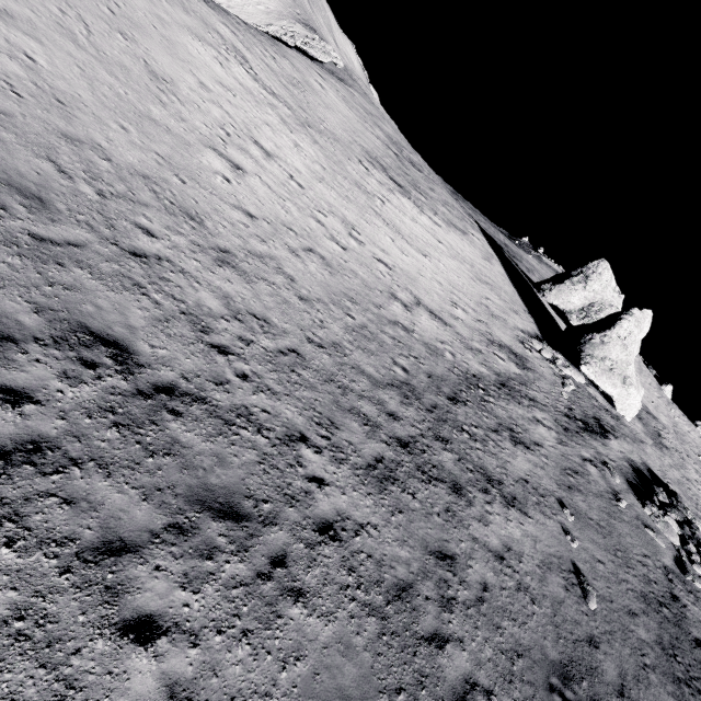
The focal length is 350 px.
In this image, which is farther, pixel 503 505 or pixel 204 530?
pixel 503 505

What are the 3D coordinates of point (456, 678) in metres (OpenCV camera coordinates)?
(2.17, 6.74, 7.20)

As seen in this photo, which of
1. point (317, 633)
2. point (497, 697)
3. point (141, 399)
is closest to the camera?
point (317, 633)

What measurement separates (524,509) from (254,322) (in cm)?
1122

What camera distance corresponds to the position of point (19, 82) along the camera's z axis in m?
9.54

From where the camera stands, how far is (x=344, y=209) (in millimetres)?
19062

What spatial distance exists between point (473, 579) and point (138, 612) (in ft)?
25.8

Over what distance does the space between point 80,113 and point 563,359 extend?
91.0ft

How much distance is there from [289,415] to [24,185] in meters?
8.09

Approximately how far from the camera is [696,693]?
35.0ft

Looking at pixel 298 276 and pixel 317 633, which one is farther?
pixel 298 276

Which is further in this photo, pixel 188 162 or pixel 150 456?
pixel 188 162

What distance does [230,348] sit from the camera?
9344mm

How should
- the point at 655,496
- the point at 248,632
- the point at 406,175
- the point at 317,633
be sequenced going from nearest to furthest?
the point at 248,632
the point at 317,633
the point at 655,496
the point at 406,175

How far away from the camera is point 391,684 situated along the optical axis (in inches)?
253

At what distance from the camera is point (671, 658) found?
11156 mm

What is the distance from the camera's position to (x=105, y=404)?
21.3ft

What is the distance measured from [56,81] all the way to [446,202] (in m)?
30.7

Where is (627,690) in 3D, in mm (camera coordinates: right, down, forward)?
(7441, 9150, 9430)

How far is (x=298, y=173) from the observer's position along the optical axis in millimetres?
17984

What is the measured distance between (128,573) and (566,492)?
51.7ft

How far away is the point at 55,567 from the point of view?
4715 millimetres

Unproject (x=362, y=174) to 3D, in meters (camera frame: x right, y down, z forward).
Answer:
(0.77, -11.76, 23.45)
